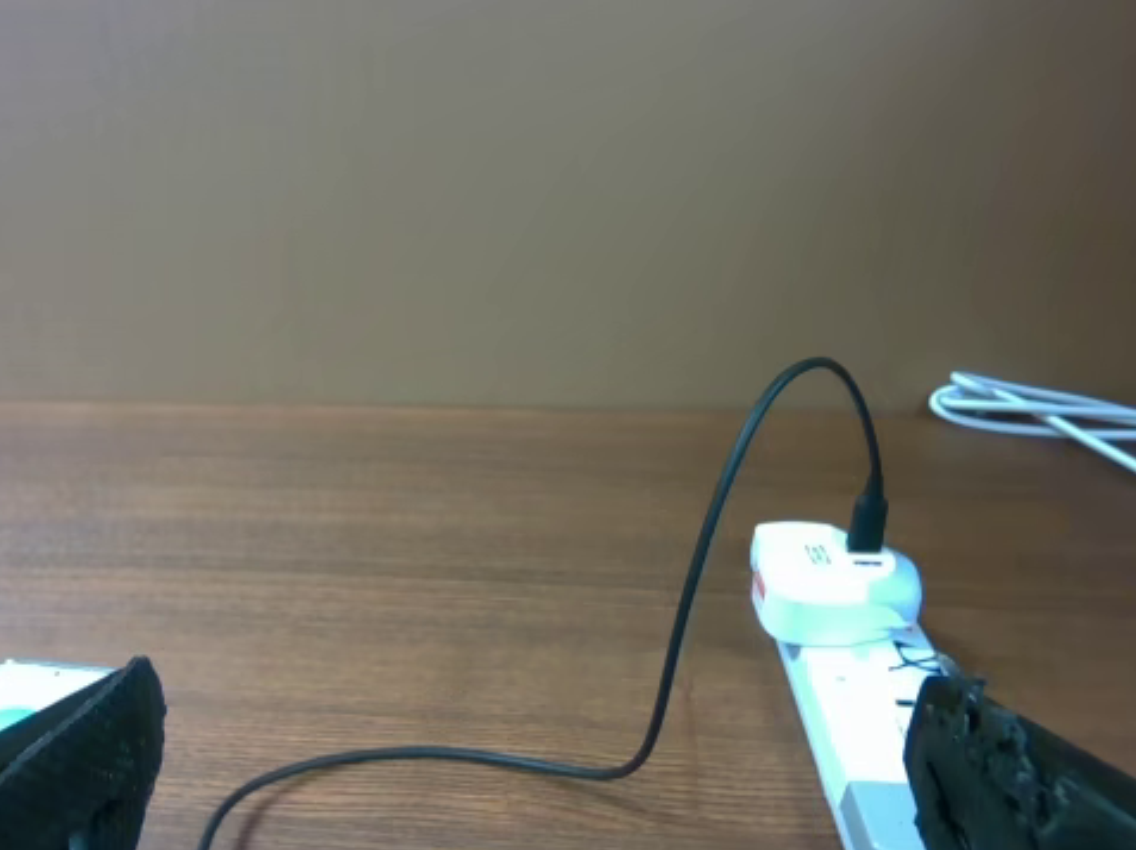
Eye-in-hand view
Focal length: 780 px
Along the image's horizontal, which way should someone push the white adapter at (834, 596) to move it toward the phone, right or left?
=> Left.
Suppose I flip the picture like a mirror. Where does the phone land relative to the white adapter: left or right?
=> Right.
